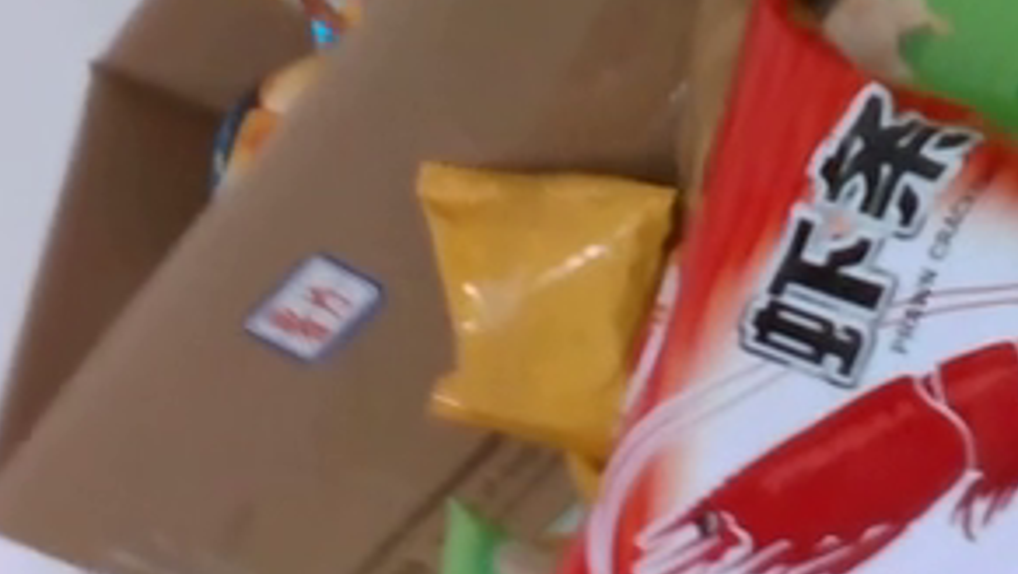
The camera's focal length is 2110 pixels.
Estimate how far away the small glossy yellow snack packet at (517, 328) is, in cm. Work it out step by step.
Physical size ≈ 6.8 cm
Endpoints: (496, 430), (550, 176)
Size in pixels = sqrt((550 - 496)^2 + (430 - 176)^2) = 260 px
Distance from the camera = focal length * physical size / size in pixels = 2110 * 6.8 / 260 = 55.2 cm
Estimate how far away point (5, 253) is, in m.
0.837
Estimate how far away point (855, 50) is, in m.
0.445
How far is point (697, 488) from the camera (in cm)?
36.8
